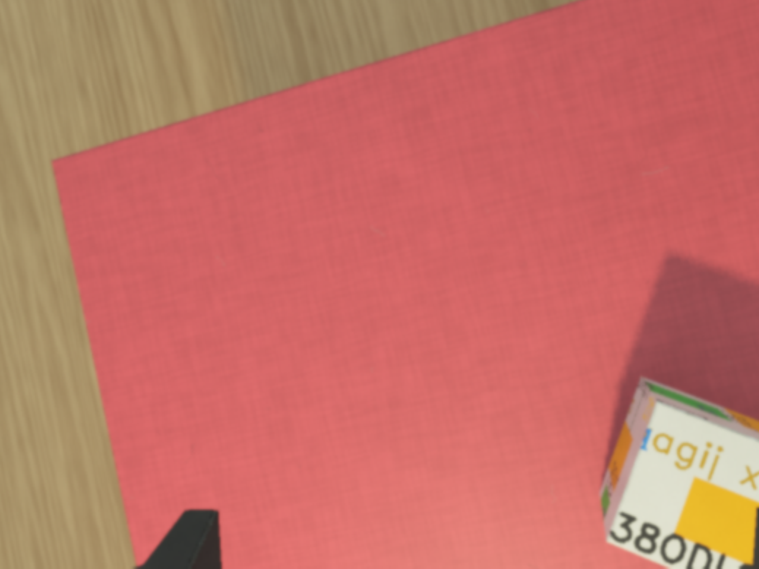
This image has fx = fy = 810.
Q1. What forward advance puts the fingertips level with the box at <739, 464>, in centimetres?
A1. 17.9

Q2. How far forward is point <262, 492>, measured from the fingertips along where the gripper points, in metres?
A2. 0.279

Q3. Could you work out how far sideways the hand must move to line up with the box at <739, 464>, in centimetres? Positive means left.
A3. -11.7

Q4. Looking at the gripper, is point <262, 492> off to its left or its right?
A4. left

